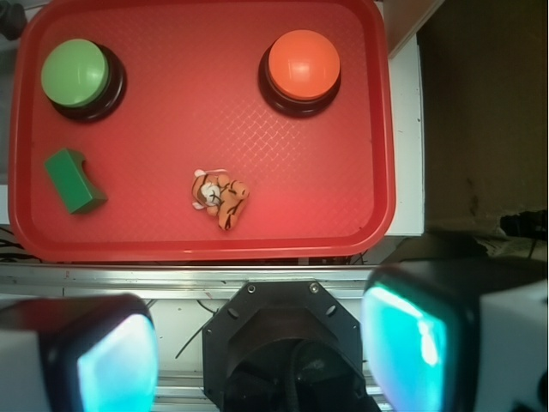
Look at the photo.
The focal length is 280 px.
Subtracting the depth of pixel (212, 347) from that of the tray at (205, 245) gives 3.9 centimeters.
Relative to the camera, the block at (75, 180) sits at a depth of 26.4 centimeters.
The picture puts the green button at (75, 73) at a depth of 26.1 centimeters.
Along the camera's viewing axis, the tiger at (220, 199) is 26.7 centimeters out.
